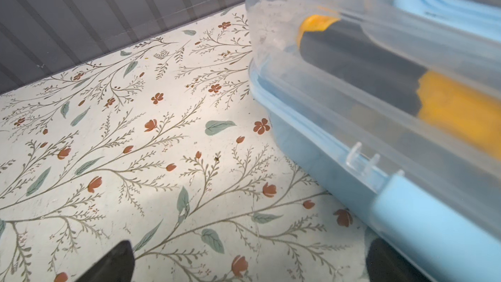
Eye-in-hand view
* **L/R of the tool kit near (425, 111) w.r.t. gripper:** right
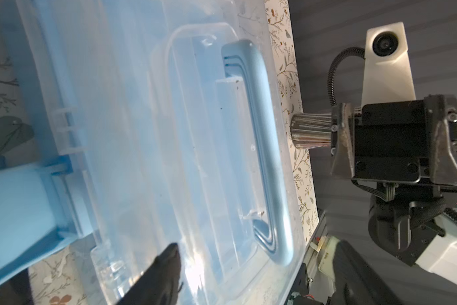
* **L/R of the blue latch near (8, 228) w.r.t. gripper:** left
